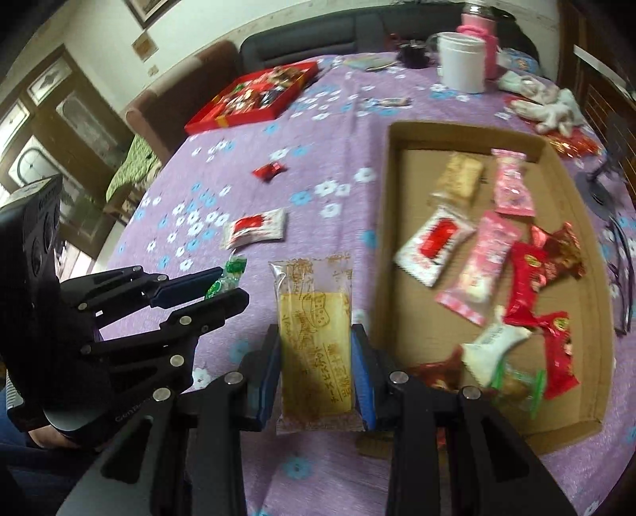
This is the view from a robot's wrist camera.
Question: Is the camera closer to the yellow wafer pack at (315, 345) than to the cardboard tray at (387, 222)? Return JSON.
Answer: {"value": true}

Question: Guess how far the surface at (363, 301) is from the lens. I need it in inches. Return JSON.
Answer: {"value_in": 7.3}

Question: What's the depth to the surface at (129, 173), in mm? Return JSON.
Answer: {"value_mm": 1635}

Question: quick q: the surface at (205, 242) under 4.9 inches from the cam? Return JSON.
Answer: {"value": false}

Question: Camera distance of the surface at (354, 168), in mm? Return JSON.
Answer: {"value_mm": 255}

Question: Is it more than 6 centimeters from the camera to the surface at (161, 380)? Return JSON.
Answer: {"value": true}

